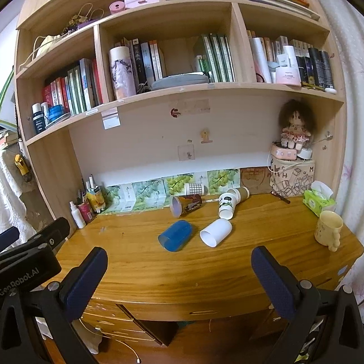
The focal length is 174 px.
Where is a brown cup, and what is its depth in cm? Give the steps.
Pixel: (185, 205)
Endpoints: (169, 207), (201, 204)
Apparent size = √((201 - 169)² + (207 - 204)²) = 32 px
True size ≈ 12.8 cm
Distance from the camera = focal length · true size / apparent size = 174 · 12.8 / 32 = 69.6 cm
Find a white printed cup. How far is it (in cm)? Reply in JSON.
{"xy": [227, 206], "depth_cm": 60.1}
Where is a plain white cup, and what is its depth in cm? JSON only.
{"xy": [215, 232], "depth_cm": 49.9}
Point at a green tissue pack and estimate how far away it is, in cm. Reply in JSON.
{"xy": [317, 200], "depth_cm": 50.1}
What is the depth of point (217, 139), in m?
0.710
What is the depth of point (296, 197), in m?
0.655
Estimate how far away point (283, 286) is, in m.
0.067
